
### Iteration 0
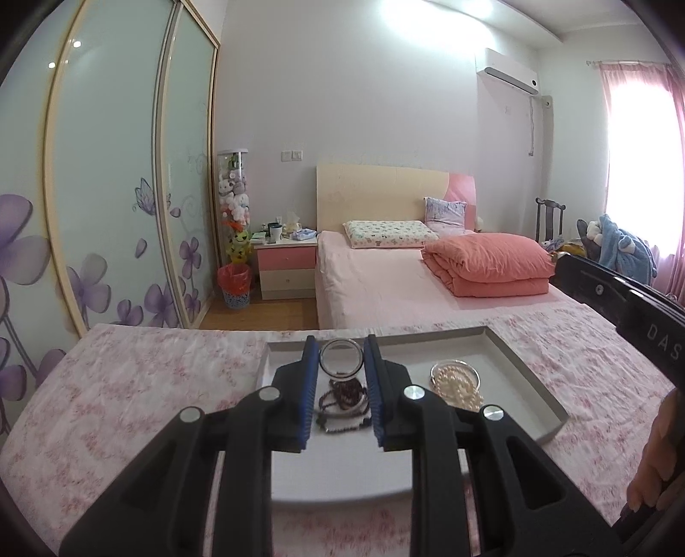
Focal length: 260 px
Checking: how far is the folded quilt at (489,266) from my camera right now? 1.10 m

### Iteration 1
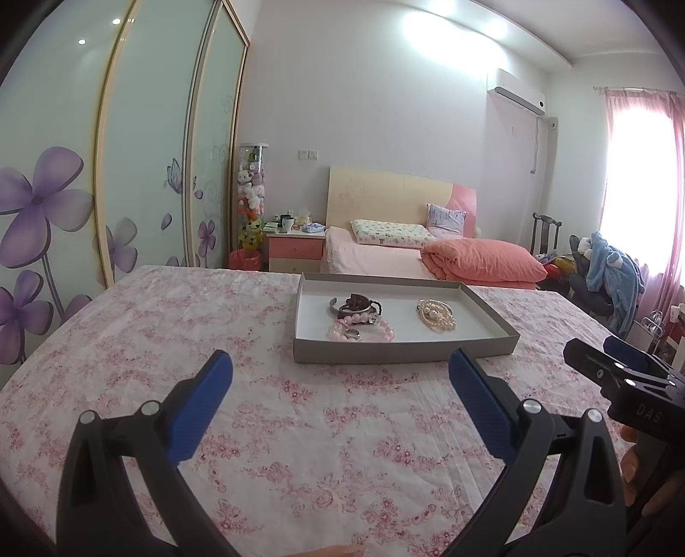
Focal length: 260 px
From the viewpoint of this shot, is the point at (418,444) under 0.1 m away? no
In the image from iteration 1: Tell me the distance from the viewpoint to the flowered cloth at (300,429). 0.21 m
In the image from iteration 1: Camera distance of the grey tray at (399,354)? 0.30 m
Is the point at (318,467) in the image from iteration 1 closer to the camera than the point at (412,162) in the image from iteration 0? yes
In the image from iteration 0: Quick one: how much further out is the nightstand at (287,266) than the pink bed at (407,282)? 0.62 m
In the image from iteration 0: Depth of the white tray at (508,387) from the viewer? 0.27 m
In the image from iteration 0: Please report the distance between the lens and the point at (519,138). 2.07 m
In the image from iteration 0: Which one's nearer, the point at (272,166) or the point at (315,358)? the point at (315,358)
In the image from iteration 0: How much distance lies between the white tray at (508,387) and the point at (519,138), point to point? 2.99 m
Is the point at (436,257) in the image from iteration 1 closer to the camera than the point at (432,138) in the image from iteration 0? yes
